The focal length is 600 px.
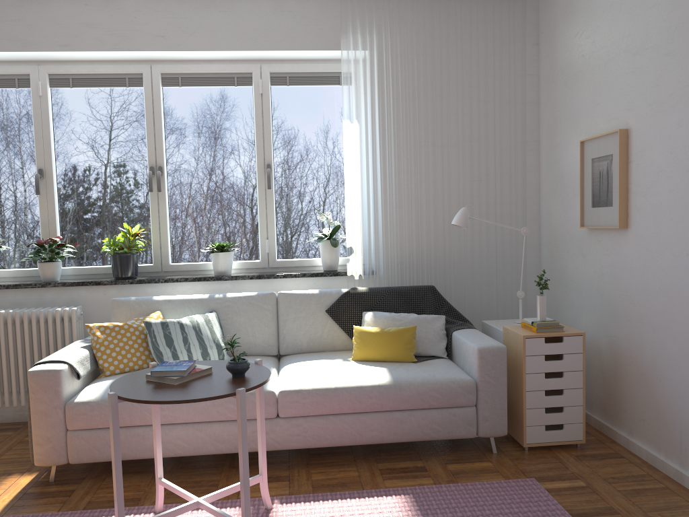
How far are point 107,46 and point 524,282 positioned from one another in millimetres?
3248

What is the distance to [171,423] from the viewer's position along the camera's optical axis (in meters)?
3.01

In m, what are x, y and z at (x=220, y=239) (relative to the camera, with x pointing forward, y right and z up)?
(4.34, -0.90, 0.22)

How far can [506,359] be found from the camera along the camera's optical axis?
3435mm

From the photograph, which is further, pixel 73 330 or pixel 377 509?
pixel 73 330

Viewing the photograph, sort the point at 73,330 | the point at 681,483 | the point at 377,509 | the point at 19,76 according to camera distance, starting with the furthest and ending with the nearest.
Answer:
the point at 19,76
the point at 73,330
the point at 681,483
the point at 377,509

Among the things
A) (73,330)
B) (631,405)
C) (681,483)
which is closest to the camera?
(681,483)

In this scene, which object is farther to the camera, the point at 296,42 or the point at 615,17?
the point at 296,42

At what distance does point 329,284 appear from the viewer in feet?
13.7

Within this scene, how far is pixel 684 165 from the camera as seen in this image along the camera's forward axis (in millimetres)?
2716

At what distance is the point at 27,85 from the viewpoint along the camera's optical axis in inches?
162

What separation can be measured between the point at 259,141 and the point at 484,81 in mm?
1626

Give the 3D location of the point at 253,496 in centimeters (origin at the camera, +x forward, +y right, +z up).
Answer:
(281, -43, -107)

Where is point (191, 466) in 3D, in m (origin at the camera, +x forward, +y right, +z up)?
(3.19, -0.82, -1.05)

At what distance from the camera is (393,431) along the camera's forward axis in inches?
123

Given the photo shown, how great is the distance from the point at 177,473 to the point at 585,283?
103 inches

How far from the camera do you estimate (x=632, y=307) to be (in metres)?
3.18

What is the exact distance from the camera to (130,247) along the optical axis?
403 cm

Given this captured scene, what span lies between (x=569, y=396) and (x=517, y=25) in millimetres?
2526

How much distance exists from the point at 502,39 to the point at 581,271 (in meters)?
1.68

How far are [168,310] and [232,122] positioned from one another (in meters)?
1.46

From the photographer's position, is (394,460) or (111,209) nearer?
(394,460)

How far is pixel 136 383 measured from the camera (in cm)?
231
